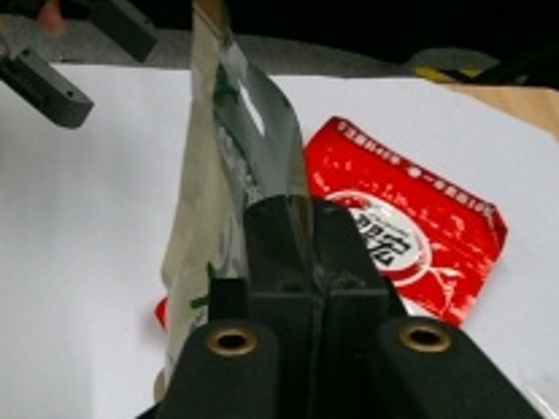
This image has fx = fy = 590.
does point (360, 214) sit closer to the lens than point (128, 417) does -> no
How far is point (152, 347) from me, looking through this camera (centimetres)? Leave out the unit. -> 33.2
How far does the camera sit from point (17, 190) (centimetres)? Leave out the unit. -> 37.2
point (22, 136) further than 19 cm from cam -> yes
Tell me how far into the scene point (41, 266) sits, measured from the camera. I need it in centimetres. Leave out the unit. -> 34.4
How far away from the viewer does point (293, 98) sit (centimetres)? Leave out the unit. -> 49.1
